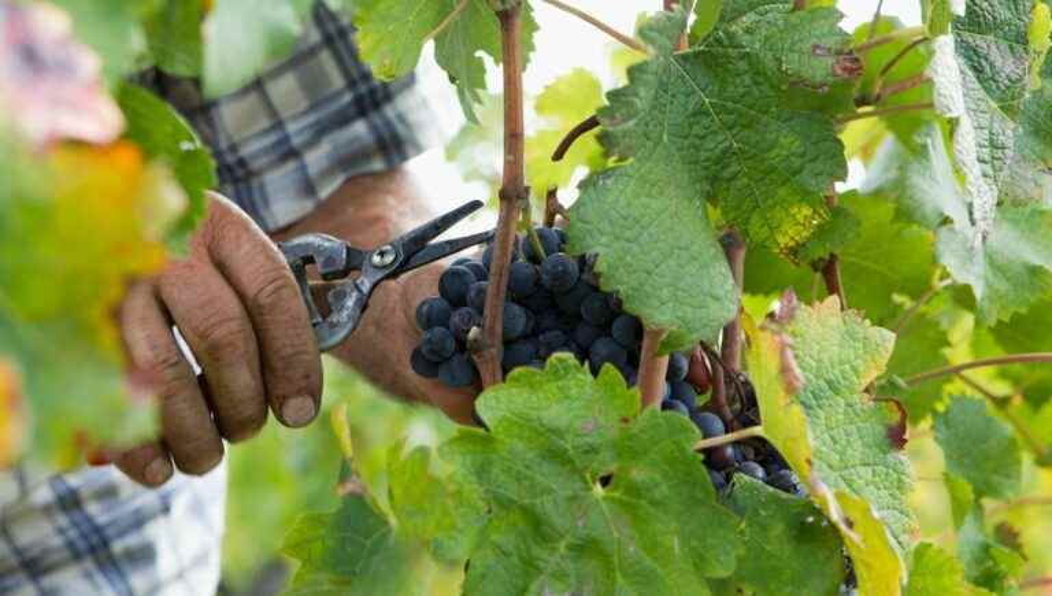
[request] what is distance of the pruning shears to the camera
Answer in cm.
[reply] 80.3 centimetres
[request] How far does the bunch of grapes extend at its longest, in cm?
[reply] 14.7 centimetres
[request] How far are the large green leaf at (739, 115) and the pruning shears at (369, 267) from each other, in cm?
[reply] 18.9 centimetres
